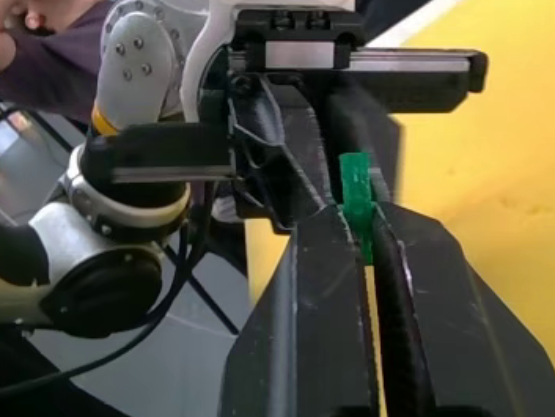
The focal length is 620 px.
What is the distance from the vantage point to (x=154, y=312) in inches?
14.63

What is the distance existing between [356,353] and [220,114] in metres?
0.119

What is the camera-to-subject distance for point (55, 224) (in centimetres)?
35.0

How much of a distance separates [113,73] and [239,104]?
142mm

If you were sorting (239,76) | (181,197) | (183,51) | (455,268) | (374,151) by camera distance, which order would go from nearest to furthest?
(455,268), (374,151), (239,76), (183,51), (181,197)

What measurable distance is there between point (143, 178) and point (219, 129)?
0.025 m

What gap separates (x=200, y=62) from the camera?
19.7 centimetres

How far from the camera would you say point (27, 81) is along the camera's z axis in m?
0.999

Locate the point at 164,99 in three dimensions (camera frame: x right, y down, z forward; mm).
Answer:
(-49, -47, 266)

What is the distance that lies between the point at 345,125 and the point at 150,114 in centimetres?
14.8

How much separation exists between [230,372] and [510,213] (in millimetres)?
274

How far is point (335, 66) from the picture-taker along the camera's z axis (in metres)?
0.166

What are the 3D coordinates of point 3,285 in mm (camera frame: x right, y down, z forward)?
(-141, 40, 327)

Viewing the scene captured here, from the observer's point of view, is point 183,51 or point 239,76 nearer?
point 239,76

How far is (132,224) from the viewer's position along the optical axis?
0.333 metres

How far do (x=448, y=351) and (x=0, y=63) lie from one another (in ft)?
3.506

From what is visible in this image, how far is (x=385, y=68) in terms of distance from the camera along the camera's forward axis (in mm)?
171

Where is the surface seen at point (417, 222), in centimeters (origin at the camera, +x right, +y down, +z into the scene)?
(1.9, 0.2, 8.4)

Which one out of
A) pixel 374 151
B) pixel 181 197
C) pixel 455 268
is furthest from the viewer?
pixel 181 197

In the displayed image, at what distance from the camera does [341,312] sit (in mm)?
67

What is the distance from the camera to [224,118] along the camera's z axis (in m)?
0.173

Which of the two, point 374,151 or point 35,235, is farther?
point 35,235

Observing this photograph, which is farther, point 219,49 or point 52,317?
point 52,317
